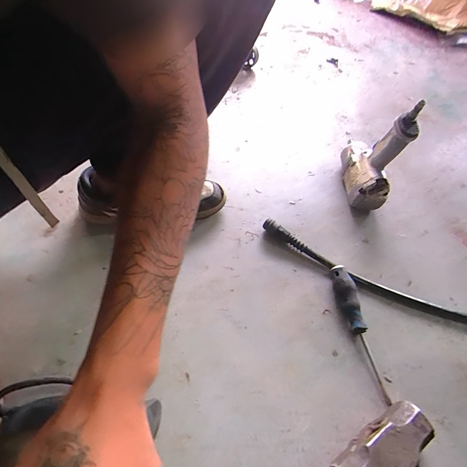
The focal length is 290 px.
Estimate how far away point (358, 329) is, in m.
0.435
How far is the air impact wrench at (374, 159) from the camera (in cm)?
58.7
